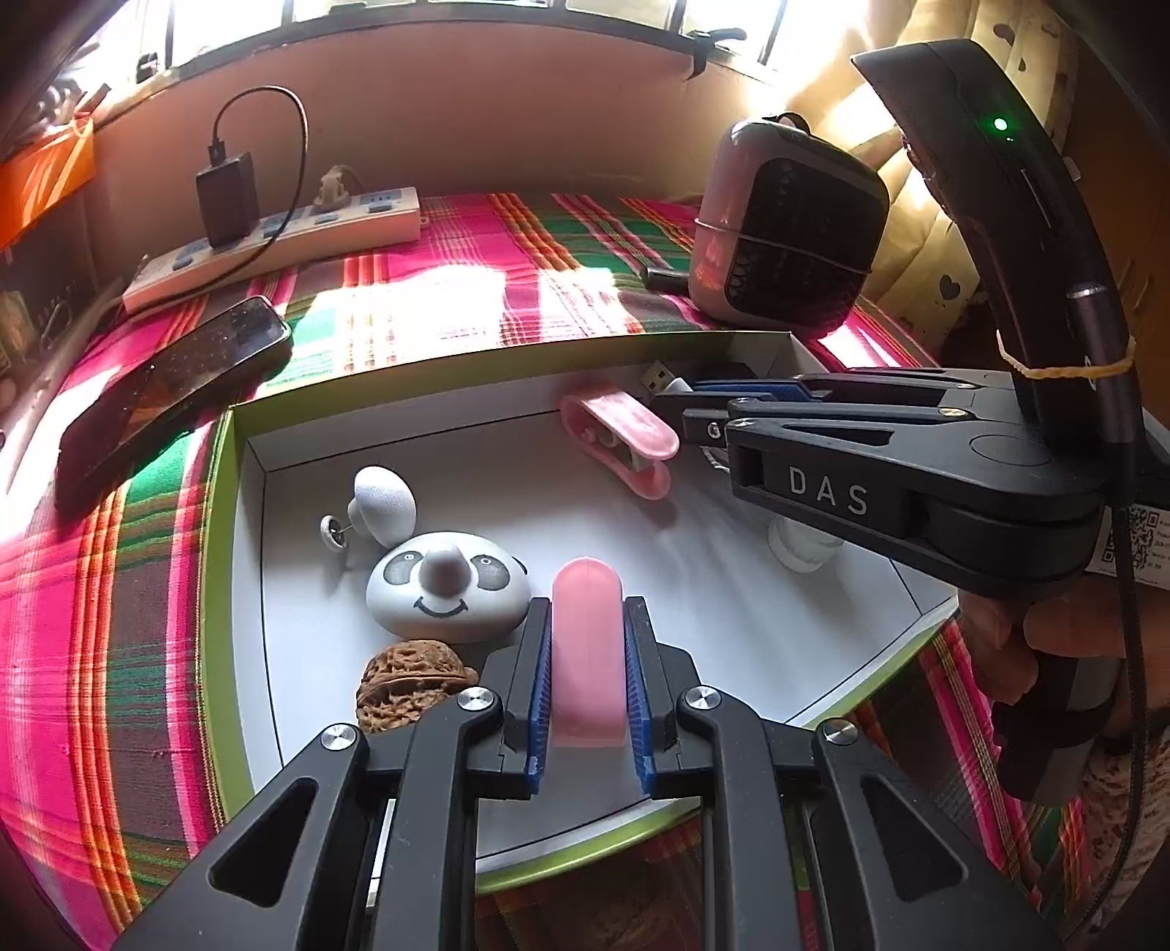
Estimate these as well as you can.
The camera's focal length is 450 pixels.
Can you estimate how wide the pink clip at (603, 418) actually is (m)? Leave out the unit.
0.025
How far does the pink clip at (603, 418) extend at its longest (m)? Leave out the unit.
0.045
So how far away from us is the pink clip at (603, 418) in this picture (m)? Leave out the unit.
0.151
